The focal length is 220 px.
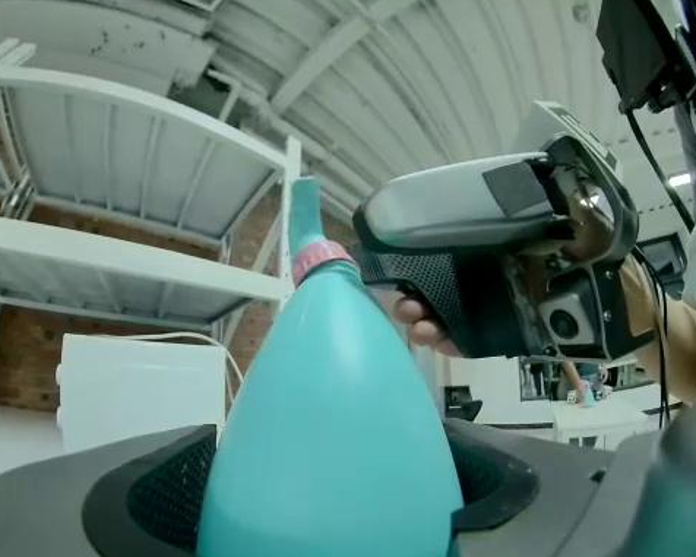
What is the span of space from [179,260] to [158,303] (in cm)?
41.7

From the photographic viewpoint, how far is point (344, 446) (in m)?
0.053

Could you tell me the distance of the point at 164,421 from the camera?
0.817 ft

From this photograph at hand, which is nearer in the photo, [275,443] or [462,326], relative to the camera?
[275,443]

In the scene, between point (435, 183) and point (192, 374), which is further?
point (192, 374)

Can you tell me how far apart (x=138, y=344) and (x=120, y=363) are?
0.146 feet

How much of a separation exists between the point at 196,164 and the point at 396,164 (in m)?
1.765

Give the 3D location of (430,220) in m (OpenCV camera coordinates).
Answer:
(0.027, -0.019, 0.072)

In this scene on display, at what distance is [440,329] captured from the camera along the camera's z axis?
0.115 metres

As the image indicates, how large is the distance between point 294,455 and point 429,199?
0.092 metres

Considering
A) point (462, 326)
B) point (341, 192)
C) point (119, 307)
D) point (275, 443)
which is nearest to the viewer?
point (275, 443)

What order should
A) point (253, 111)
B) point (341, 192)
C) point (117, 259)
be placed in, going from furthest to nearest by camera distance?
point (341, 192)
point (253, 111)
point (117, 259)

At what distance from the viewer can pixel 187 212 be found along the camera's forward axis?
80.3cm

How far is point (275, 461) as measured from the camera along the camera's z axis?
5.1 centimetres

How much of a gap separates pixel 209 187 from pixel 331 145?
94.9 centimetres

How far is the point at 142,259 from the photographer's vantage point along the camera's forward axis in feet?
0.945

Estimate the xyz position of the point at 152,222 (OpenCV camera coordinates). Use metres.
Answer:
(-0.848, -0.284, 0.767)

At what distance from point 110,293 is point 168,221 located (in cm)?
52.8

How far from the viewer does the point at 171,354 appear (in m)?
0.302

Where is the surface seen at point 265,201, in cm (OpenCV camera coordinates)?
(-55.4, -55.1, 145.2)

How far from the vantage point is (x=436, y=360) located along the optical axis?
1368 mm

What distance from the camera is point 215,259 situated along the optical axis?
1.049 metres
